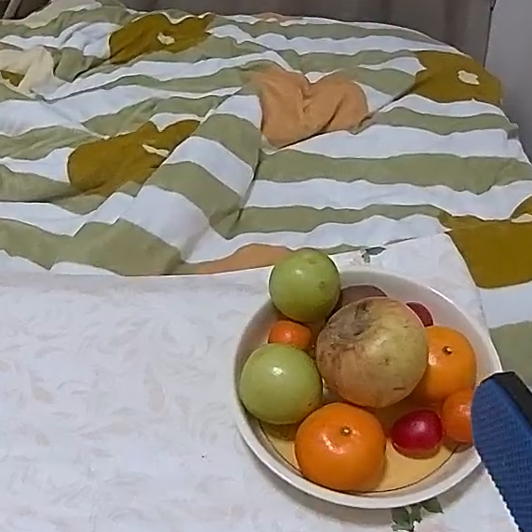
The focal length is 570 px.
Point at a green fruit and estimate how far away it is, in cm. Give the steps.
Position in the image: (307, 281)
Endpoints: (304, 250), (304, 322)
Span in pixels = 322 - 250 = 72 px
Actual span ≈ 5.1 cm
Distance = focal length * actual span / span in pixels = 570 * 5.1 / 72 = 40.4 cm
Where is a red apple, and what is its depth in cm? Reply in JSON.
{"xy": [415, 432], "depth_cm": 35.0}
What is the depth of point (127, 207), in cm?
73.0
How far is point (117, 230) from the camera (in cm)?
70.0
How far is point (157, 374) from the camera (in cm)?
41.9
